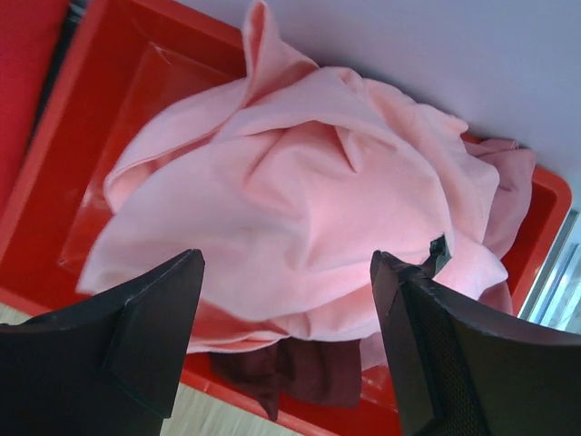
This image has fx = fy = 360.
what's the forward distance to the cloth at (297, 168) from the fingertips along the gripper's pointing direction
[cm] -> about 5.6 centimeters
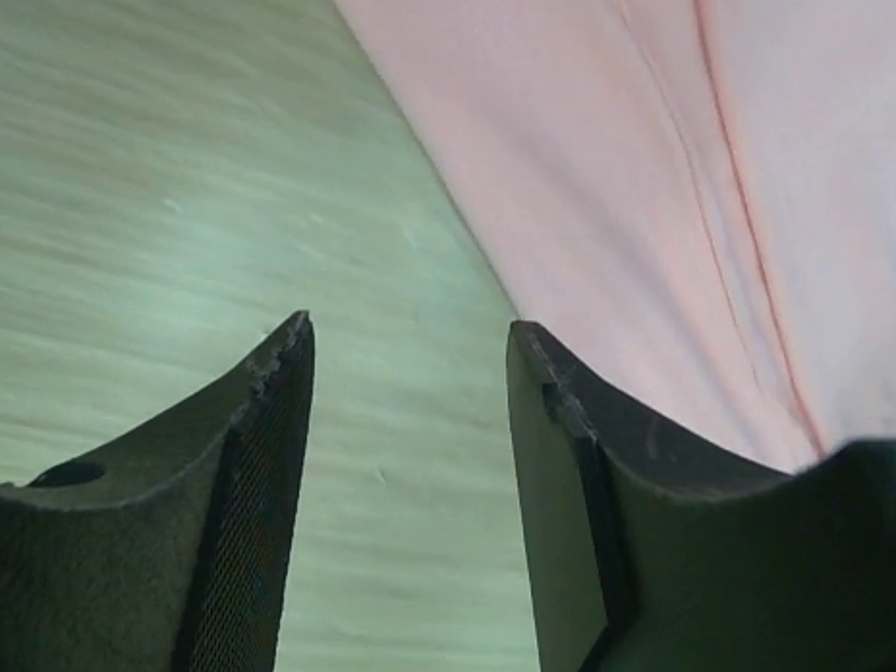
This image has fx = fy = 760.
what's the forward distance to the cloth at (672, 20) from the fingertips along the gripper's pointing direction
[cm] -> about 15.0 centimeters
